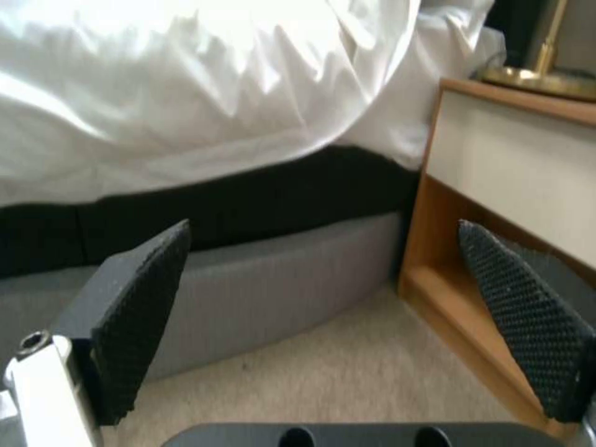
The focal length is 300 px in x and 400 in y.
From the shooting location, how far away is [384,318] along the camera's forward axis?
78.0 cm

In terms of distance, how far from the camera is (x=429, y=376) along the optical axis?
0.660m

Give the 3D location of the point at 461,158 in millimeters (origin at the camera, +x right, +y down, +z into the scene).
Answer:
(353, -108, 652)

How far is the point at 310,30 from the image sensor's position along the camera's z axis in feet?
1.519

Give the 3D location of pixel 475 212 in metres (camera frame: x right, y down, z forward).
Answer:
(0.507, -0.024, 0.861)

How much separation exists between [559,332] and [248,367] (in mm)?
614

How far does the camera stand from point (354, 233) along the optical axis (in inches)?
28.08

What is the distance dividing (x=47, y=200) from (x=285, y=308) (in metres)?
0.437

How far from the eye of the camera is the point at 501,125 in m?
0.578

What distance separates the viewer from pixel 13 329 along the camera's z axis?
0.464 m

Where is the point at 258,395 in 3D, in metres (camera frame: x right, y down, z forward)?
(-0.081, 0.253, 0.589)

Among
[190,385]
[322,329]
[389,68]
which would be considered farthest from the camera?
[322,329]

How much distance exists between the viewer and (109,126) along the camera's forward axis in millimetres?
375

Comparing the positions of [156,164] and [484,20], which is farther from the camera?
[484,20]

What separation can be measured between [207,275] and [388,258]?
50.6 cm

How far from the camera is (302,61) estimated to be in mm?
457

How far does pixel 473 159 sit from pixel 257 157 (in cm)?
45.8

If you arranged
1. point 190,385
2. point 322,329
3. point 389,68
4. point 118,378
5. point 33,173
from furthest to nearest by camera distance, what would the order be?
point 322,329
point 190,385
point 389,68
point 33,173
point 118,378

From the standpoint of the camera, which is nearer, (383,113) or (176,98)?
(176,98)

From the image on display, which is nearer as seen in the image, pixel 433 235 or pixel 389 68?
pixel 389 68

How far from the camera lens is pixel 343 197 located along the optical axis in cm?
67.4

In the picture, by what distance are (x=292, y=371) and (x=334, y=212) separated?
27.6 cm

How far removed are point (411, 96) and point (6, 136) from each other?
26.11 inches
